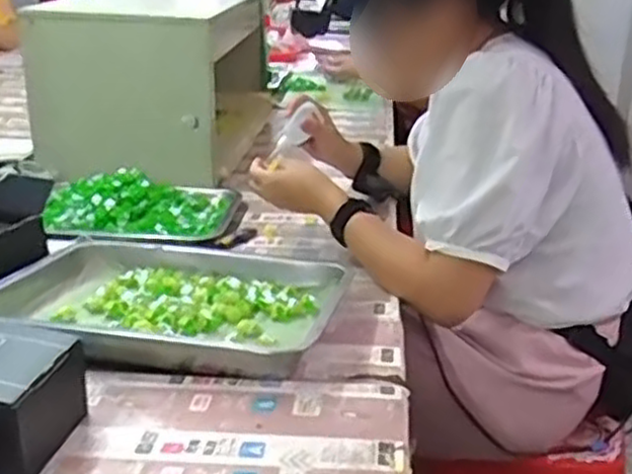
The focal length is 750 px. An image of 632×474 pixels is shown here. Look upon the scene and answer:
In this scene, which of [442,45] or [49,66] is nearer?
[442,45]

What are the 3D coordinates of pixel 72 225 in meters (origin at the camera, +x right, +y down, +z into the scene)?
(-0.324, -0.016, 1.039)

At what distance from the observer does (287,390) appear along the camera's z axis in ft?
2.247

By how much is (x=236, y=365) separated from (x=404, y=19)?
495 millimetres

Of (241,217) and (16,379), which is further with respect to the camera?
(241,217)

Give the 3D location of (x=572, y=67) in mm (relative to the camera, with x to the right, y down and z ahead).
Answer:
(321, -212, 916)

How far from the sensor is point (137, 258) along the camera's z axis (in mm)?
940

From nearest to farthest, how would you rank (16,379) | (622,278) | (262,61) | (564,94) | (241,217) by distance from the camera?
1. (16,379)
2. (564,94)
3. (622,278)
4. (241,217)
5. (262,61)

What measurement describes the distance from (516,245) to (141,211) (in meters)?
0.528

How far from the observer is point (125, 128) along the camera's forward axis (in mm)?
1195

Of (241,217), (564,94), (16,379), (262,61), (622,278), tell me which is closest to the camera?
(16,379)

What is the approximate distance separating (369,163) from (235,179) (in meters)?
0.253

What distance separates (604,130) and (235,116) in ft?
2.721

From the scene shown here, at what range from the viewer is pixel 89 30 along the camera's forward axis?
3.632 ft

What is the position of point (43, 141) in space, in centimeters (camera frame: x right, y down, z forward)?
(-43.3, -15.3, 123.7)

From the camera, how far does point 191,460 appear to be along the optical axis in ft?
1.960

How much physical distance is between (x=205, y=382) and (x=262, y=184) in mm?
357

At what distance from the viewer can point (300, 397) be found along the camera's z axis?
67.0cm

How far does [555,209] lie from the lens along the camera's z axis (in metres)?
0.865

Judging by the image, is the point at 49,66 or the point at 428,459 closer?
the point at 428,459

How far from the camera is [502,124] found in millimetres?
816

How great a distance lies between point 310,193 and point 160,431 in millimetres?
419

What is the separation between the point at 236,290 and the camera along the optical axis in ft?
2.809
